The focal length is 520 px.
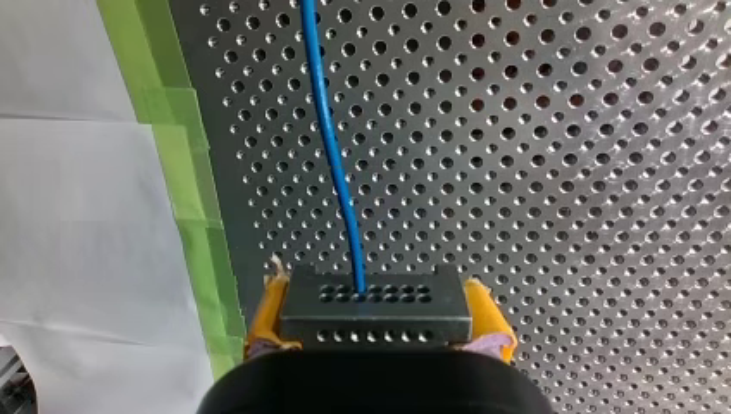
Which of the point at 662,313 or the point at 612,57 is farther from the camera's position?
the point at 662,313

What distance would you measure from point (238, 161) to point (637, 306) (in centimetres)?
32.2

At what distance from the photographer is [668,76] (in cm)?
31.0

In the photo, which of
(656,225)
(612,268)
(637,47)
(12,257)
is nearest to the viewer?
(637,47)

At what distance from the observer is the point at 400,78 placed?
335 mm

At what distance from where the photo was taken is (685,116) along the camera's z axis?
320 mm

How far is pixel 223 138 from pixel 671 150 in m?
0.30

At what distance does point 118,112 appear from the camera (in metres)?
0.38

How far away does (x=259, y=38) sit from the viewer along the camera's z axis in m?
0.34

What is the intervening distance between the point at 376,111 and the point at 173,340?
0.32 metres

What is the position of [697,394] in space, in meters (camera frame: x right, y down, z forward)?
(0.274, 0.144, 0.433)

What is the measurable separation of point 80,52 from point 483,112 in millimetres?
280

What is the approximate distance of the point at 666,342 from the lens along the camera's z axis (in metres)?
0.41

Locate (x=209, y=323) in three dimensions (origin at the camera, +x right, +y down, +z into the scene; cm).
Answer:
(-14.7, 9.4, 48.2)

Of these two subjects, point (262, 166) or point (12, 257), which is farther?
point (12, 257)

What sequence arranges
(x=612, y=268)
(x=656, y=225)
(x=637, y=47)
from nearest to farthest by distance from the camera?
(x=637, y=47) < (x=656, y=225) < (x=612, y=268)

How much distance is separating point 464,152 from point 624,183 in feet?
0.36

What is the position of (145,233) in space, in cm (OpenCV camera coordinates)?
(-18.9, 1.0, 44.3)

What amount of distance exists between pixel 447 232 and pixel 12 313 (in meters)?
0.48

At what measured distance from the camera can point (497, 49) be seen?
316 millimetres

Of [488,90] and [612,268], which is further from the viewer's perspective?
[612,268]

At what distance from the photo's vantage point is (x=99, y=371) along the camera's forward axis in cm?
57.0

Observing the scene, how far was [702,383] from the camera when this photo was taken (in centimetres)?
42.9
